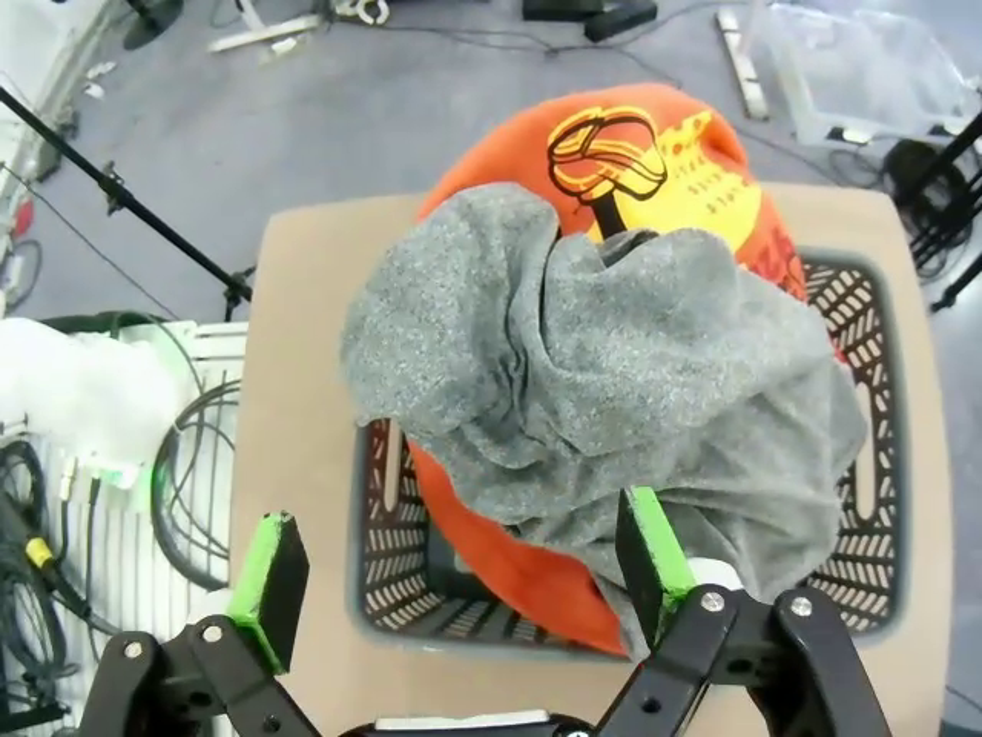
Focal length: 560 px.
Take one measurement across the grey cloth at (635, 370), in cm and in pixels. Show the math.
Actual span ≈ 14.0 cm
Edges: (504, 524), (732, 258)
Apparent span = sqrt((732 - 504)^2 + (524 - 258)^2) = 350 px
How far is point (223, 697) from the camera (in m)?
0.080
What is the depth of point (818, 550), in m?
0.232
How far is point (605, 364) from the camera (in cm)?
18.1
